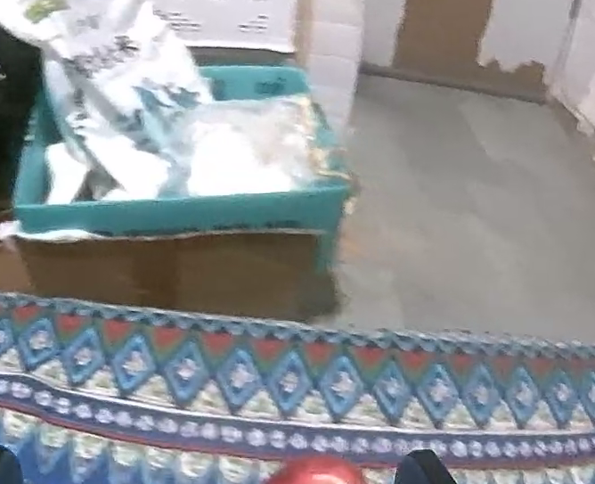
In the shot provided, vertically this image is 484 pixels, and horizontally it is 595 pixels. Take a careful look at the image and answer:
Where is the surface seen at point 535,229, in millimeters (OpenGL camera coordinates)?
(560, 42, -1205)

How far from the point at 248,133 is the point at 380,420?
34.8 cm

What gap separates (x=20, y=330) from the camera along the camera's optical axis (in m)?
0.350

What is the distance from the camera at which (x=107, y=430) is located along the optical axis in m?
0.325

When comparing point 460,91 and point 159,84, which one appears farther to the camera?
point 460,91

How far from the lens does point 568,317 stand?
39.82 inches

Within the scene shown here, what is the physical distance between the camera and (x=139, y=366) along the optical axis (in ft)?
1.179

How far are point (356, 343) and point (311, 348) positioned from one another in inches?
1.36

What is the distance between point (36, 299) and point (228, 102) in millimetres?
295

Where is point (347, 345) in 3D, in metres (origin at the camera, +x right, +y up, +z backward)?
(0.037, -0.073, -0.387)

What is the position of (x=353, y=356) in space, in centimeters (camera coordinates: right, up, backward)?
(4.0, -8.0, -38.1)

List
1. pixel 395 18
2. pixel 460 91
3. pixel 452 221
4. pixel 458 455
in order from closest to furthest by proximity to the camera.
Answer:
pixel 458 455 < pixel 452 221 < pixel 395 18 < pixel 460 91

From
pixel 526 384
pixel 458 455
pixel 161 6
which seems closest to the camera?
pixel 458 455

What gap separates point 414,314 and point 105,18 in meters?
0.685

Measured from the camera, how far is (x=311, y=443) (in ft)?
1.141

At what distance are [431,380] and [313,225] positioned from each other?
0.256 m

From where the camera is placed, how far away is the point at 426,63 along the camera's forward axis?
1.679 m

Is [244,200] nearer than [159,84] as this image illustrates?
Yes

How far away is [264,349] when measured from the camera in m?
0.377

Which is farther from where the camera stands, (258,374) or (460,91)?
(460,91)

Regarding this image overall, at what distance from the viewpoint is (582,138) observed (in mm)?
1611

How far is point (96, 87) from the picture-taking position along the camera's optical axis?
1.777 ft

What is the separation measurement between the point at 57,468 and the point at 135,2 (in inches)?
21.03
